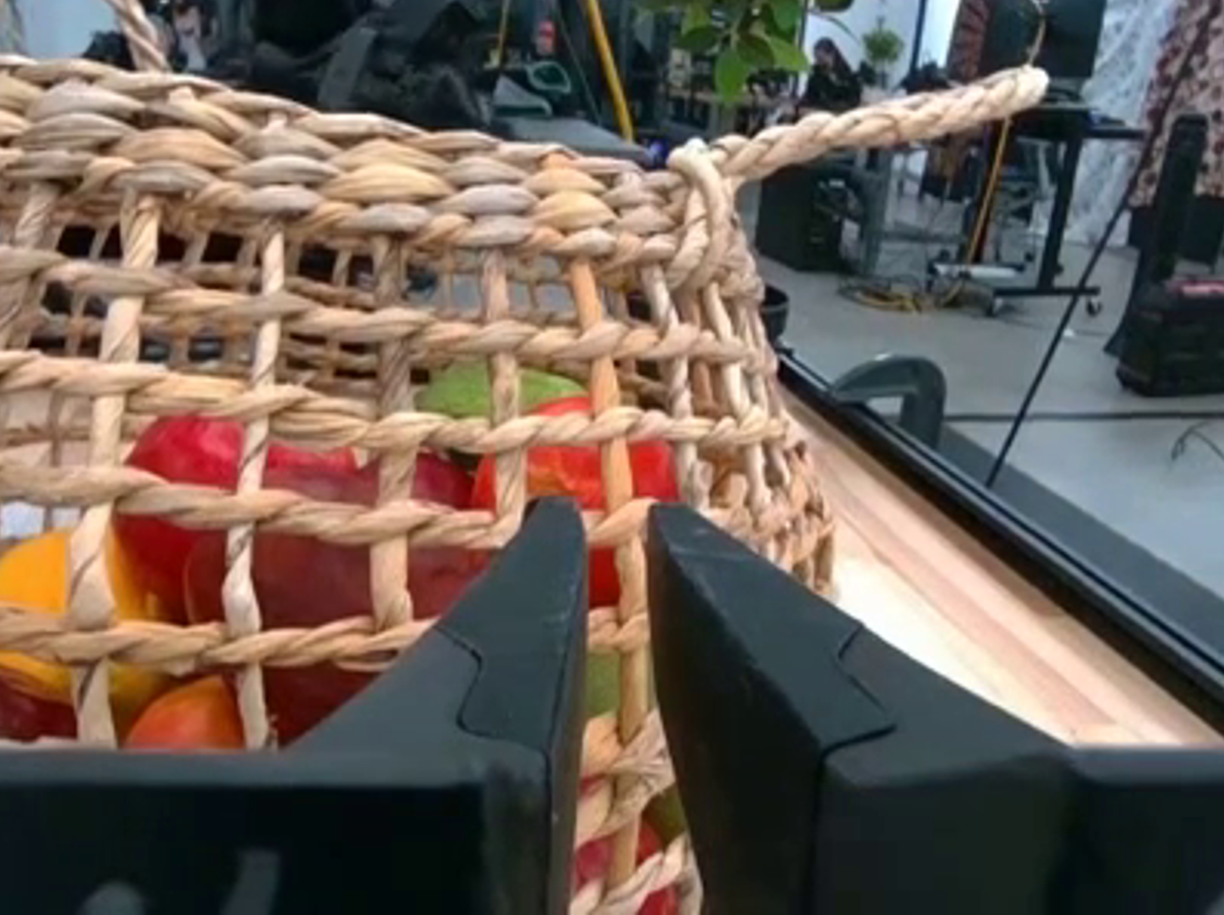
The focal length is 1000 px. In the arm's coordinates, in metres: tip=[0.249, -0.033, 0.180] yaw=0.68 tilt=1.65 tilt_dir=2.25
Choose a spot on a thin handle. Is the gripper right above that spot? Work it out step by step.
Thin handle: pixel (948, 112)
Going straight down, the gripper lands: below the picture
Offset right in the picture ≈ 0.106 m
Offset up in the picture ≈ 0.197 m
Picture right, in the arm's axes = (cos(yaw), sin(yaw)) = (cos(0.68), sin(0.68)) = (0.778, 0.629)
Picture up, in the arm's axes = (-sin(yaw), cos(yaw)) = (-0.629, 0.778)
Move = offset right · picture right + offset up · picture up = 0.106 · (0.778, 0.629) + 0.197 · (-0.629, 0.778) = (-0.041, 0.220) m
Goal = tip + move = (0.249, -0.033) + (-0.041, 0.220) = (0.208, 0.187) m
Length of the move = √((-0.041)² + 0.220²) = 0.224 m
Lined up (within 0.02 m)? 0.224 ≥ 0.02, so no
